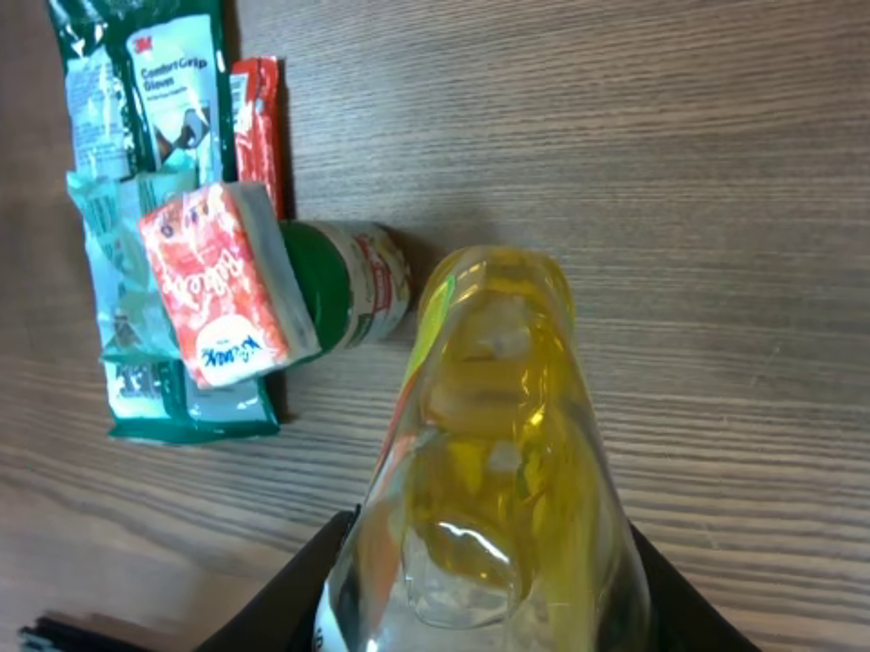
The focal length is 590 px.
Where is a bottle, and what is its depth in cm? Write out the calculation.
Pixel: (348, 261)
Edge pixels: (340, 223), (359, 343)
Size in pixels = sqrt((359 - 340)^2 + (343 - 223)^2) = 121 px
Actual size ≈ 5.7 cm
Distance = focal length * actual size / size in pixels = 590 * 5.7 / 121 = 27.8 cm
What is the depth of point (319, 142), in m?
0.328
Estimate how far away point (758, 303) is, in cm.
25.8
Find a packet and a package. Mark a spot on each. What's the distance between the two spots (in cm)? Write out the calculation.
Packet: pixel (138, 341), depth ≈ 34.9 cm
Package: pixel (231, 296), depth ≈ 22.7 cm
Offset across the image ≈ 11.0 cm
Depth offset = 34.9 - 22.7 = 12.2 cm
Total distance = sqrt(offset across the image^2 + depth offset^2) = sqrt(11.0^2 + 12.2^2) = 16.4 cm
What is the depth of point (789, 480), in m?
0.265
